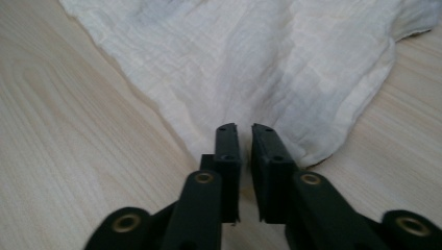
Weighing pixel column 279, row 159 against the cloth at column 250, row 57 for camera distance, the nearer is pixel column 279, row 159.
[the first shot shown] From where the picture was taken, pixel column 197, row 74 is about 0.14 m away.
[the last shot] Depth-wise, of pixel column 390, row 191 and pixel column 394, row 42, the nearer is pixel column 390, row 191.
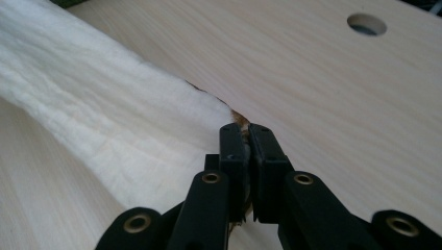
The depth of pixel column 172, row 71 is 0.25 m.
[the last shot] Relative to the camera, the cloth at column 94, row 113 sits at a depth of 0.15 m.
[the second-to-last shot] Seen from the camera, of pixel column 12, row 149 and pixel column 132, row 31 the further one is pixel column 132, row 31.
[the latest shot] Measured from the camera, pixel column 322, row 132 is 0.21 m away.
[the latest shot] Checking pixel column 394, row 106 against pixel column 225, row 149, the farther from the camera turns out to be pixel column 394, row 106.
